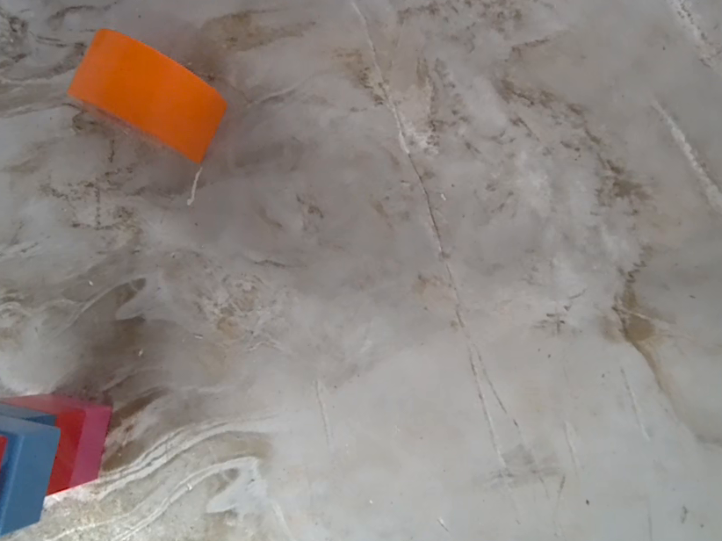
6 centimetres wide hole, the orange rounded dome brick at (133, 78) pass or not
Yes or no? yes
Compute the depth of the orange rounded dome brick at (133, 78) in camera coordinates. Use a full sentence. In this image, the depth of the orange rounded dome brick at (133, 78) is roughly 25.5 centimetres.
